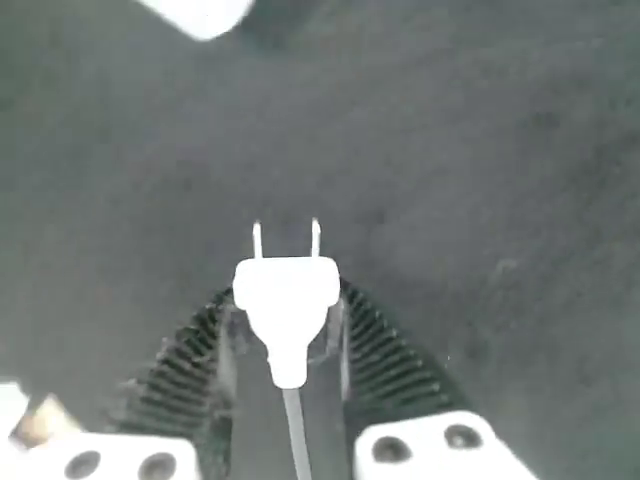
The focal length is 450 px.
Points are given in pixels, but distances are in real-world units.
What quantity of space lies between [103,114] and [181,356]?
0.07m

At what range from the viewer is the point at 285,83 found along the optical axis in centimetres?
11.7

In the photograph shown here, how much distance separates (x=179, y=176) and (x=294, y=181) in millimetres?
33

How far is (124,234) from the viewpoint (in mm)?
141

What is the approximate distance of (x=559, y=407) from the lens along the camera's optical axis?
170mm

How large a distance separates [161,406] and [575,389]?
0.489 feet

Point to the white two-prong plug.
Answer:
(286, 284)

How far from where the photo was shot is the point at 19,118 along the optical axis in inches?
4.90

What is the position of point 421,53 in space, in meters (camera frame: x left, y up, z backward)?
(-0.026, 0.044, -0.112)

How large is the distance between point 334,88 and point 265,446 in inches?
5.75

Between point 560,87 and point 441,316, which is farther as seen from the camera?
point 441,316

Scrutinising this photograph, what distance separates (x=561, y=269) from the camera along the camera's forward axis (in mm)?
141

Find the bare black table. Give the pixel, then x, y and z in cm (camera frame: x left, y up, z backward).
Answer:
(480, 151), at (-4.5, 2.2, -12.3)

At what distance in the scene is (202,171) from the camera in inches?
5.11

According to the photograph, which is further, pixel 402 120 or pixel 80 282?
pixel 80 282

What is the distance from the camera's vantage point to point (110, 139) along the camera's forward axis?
12.6 cm

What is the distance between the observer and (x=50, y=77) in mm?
119

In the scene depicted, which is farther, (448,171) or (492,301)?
(492,301)

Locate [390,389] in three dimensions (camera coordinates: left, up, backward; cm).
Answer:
(-1.5, -3.0, -8.8)
